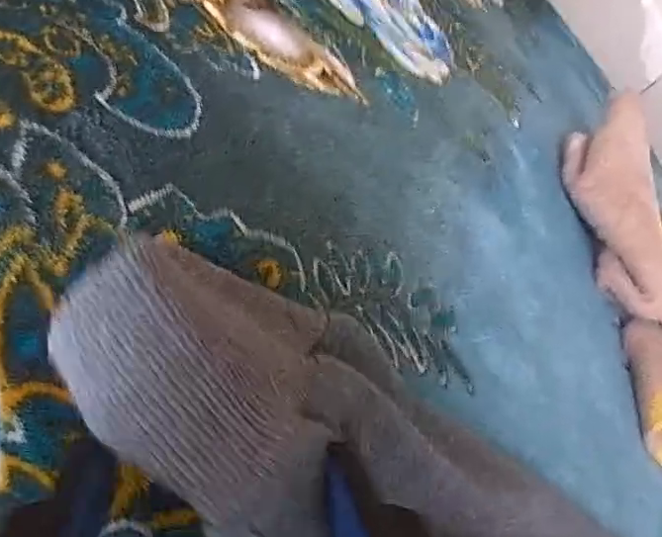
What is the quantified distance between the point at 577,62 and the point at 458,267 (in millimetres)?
1048

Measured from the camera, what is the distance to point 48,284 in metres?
0.15

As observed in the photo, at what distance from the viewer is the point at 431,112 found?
0.43m

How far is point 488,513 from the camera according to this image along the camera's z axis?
0.752 feet

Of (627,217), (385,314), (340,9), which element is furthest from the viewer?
(627,217)

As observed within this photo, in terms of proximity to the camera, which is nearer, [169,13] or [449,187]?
[169,13]

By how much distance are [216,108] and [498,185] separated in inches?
10.17

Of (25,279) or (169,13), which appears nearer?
(25,279)

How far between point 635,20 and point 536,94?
117.2cm

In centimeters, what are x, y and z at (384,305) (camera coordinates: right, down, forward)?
(2.3, 1.5, 25.5)

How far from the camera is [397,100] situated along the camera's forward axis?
1.294 feet

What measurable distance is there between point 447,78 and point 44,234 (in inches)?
16.53

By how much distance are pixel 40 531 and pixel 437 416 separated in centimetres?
18.5

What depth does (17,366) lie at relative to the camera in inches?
5.08

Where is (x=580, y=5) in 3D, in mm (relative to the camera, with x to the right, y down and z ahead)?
(769, -764, 1578)

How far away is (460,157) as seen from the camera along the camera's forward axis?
41.4cm

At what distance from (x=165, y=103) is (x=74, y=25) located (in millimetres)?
50

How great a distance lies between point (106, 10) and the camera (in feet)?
0.76

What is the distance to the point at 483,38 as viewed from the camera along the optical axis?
0.70 metres

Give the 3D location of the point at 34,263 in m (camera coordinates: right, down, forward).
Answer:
(-0.078, -0.002, 0.147)

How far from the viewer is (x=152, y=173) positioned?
0.20 meters

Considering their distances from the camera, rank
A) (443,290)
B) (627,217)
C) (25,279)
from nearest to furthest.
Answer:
(25,279), (443,290), (627,217)

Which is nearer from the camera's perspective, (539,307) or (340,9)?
(539,307)
